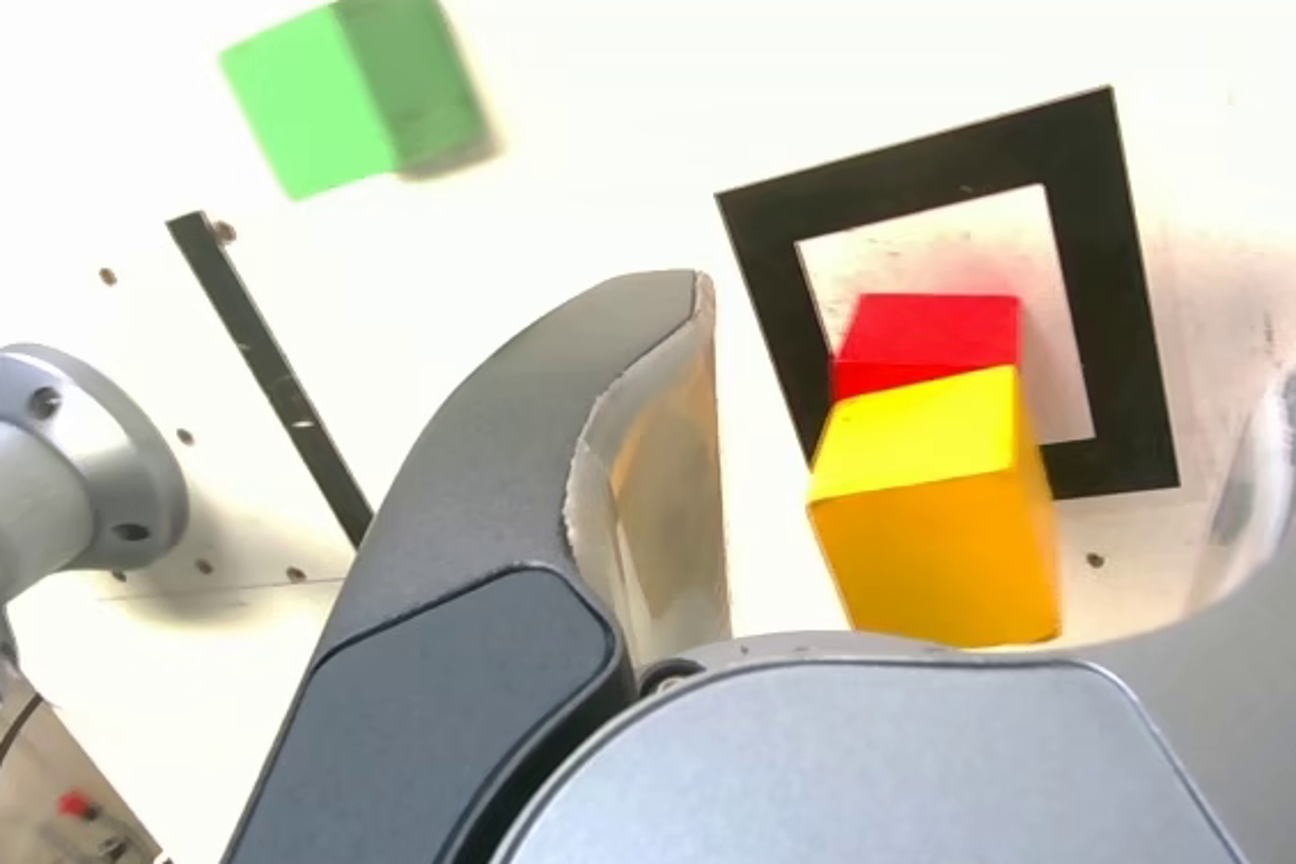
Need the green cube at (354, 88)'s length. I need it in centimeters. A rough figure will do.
5cm.
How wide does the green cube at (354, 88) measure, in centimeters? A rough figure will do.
4cm.
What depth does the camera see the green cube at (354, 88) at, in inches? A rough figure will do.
8in.
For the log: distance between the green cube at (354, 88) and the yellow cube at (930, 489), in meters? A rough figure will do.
0.16m.
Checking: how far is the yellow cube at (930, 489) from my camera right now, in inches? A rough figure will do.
6in.
